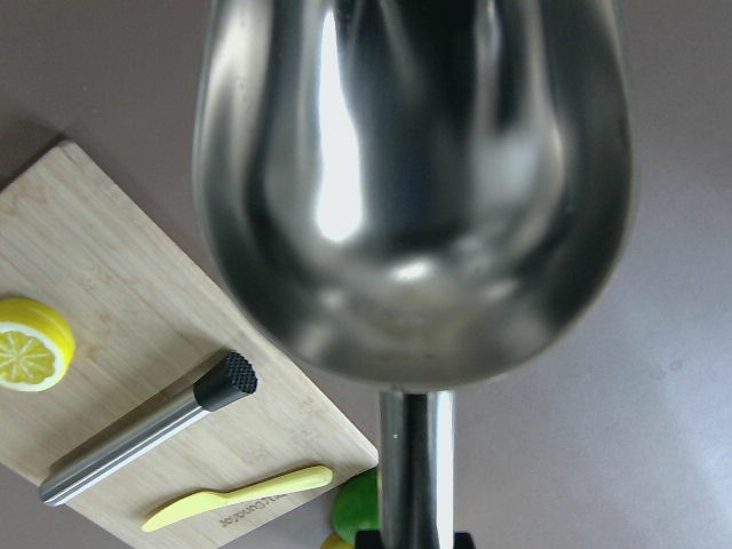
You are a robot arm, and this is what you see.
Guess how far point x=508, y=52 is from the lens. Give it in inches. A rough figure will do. 5
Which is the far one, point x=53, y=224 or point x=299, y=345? point x=53, y=224
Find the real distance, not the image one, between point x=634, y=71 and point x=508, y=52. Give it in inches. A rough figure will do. 9
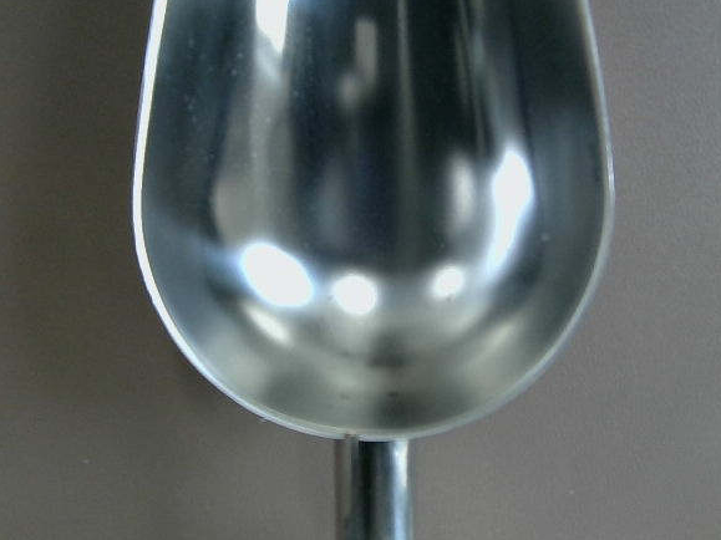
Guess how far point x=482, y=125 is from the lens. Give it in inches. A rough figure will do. 5
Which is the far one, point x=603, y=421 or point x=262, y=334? point x=603, y=421
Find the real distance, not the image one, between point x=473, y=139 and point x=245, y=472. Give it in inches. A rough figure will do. 5
